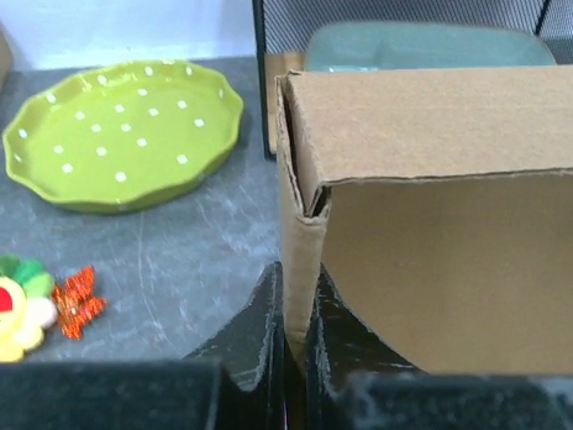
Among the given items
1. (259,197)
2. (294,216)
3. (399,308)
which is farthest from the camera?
(259,197)

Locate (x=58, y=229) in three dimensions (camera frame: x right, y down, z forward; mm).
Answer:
(-165, 10, 357)

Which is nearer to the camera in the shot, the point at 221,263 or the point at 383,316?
the point at 383,316

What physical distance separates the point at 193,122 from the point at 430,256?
0.994ft

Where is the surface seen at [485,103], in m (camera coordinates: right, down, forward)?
(0.045, -0.025, 0.108)

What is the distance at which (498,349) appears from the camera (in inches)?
7.58

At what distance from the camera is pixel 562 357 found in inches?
7.88

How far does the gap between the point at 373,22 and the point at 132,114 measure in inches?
9.72

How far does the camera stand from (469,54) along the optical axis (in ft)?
1.472

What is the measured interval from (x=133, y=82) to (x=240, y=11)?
137 millimetres

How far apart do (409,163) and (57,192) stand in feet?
1.123

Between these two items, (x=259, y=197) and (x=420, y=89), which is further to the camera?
(x=259, y=197)

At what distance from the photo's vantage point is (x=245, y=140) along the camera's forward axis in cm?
41.8

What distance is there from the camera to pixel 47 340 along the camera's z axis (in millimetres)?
294

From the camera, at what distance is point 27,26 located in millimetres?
514

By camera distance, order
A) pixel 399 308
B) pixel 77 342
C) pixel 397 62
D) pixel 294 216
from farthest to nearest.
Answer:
pixel 397 62
pixel 77 342
pixel 399 308
pixel 294 216

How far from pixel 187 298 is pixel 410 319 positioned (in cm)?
17.2

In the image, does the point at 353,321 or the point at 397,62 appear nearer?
the point at 353,321

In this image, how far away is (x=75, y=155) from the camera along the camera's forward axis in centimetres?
40.0

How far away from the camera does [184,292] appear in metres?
0.314

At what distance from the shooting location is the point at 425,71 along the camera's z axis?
0.126 meters

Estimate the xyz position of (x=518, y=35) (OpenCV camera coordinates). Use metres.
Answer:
(0.218, -0.170, 0.445)

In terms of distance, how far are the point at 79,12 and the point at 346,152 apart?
512mm
